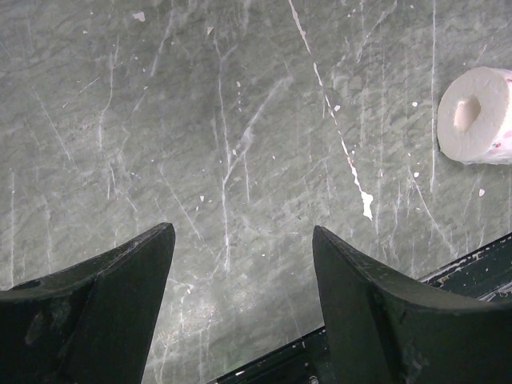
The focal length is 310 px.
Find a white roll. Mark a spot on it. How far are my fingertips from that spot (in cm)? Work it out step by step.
Where the fingertips would meet: at (257, 233), depth ≈ 14.9 cm
White roll: at (475, 106), depth ≈ 37.4 cm
Forward = object depth − fingertip depth = 37.4 − 14.9 = 22.5 cm
Right of the fingertips ≈ 26.5 cm
Down from the fingertips ≈ -12.5 cm
Total distance = √(forward² + right² + down²) = √(22.5² + 26.5² + (-12.5)²) = 36.9 cm
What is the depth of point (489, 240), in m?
0.442
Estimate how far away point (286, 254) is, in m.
0.392
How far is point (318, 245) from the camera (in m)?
0.134
